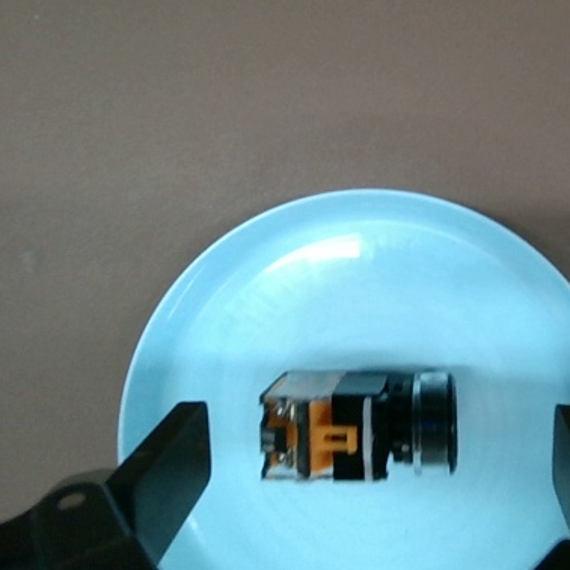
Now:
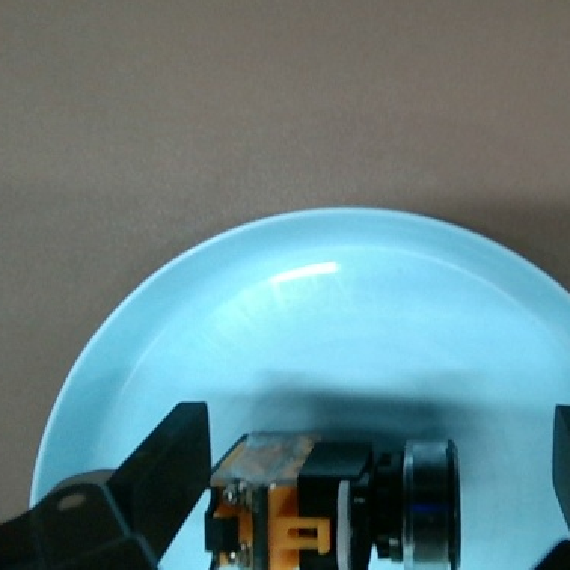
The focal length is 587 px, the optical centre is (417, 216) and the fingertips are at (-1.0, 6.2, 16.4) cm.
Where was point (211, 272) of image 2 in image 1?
[257, 243]
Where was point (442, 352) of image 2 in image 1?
[447, 308]
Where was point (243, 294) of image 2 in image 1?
[283, 260]
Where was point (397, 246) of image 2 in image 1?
[408, 221]
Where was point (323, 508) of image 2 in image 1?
[351, 419]
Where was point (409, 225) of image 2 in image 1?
[418, 204]
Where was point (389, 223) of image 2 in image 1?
[402, 203]
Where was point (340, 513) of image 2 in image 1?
[365, 423]
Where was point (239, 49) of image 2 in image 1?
[277, 62]
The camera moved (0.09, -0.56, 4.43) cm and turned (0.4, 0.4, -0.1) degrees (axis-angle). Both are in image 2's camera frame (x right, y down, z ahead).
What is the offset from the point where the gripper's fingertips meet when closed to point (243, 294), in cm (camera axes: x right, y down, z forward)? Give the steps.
In image 1: (283, 260)
Lens distortion: small
With the camera's turn undone = (283, 260) rotated by (-0.4, -0.4, 0.1) degrees = (279, 264)
Shift in x = 279 - 243 = 36 px
Pixels from centre = 279 - 417 = -138 px
Depth = (focal length · move right - pixels from centre · move ahead) / shift = (587 · 0.09 - (-138) · 4.43) / 36 = (52.83 - (-611.34)) / 36 = 664.17 / 36 = 18.4 cm
Right of the camera = (x - centre x) · depth / focal length = (243 - 417) · 18.4 / 587 = -5.5 cm
Down from the camera = (y - centre y) · depth / focal length = (294 - 216) · 18.4 / 587 = 2.4 cm
From the fingertips = (right, down, depth) - fingertips = (-5.5, 2.4, 18.4) - (-1.0, 6.2, 16.4) = (-4.5, -3.8, 2.0) cm
Is that point where the fingertips would close? no
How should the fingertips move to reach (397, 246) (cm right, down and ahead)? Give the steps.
In image 1: (408, 221)
Lens distortion: small
With the camera's turn undone = (408, 221) rotated by (-0.4, -0.4, 0.1) degrees = (404, 225)
Shift in y = 225 - 246 = -21 px
Pixels from centre = 225 - 216 = 9 px
Depth = (focal length · move down - pixels from centre · move ahead) / shift = (587 · (-0.56) - 9 · 4.43) / (-21) = (-328.72 - 39.87) / (-21) = -368.59 / (-21) = 17.6 cm
Right of the camera = (x - centre x) · depth / focal length = (397 - 417) · 17.6 / 587 = -0.6 cm
Down from the camera = (y - centre y) · depth / focal length = (246 - 216) · 17.6 / 587 = 0.9 cm
From the fingertips = (right, down, depth) - fingertips = (-0.6, 0.9, 17.6) - (-1.0, 6.2, 16.4) = (0.4, -5.3, 1.2) cm
Is that point where the fingertips would close? no
